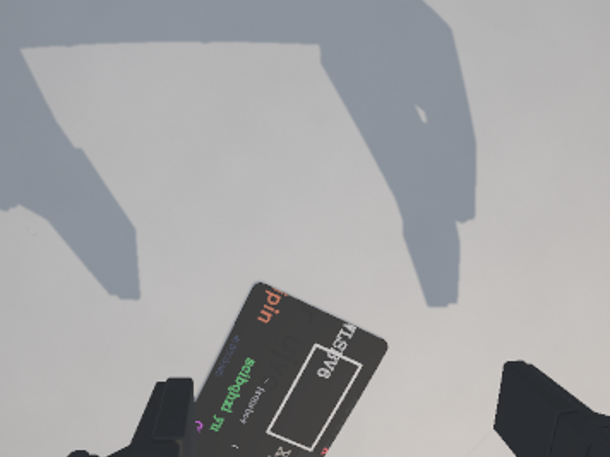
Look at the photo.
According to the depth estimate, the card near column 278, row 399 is 20 centimeters from the camera.
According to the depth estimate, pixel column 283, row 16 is 18 centimeters from the camera.
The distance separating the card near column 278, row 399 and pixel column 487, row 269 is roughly 9 centimeters.
